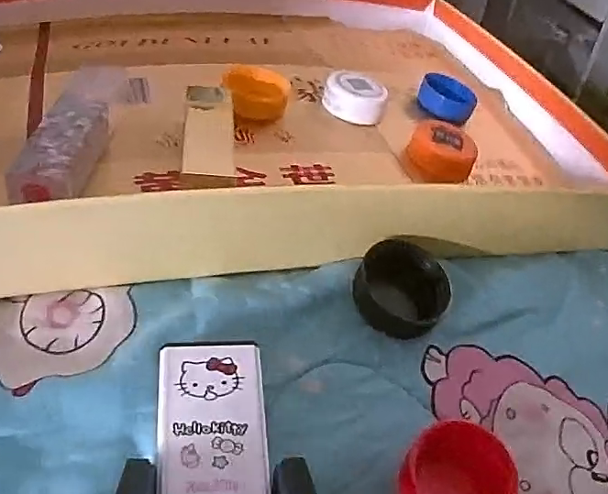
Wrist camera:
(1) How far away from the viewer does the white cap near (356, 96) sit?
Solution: Approximately 9.6 inches.
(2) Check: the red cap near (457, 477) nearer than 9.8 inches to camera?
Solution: Yes.
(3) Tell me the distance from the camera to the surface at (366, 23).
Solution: Approximately 14.3 inches.
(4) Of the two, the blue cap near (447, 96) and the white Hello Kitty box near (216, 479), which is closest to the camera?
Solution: The white Hello Kitty box.
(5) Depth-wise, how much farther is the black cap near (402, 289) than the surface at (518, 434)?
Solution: Approximately 0.9 inches.
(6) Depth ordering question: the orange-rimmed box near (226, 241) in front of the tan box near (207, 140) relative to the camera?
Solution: Yes.
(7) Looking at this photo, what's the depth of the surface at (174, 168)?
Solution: Approximately 8.0 inches.
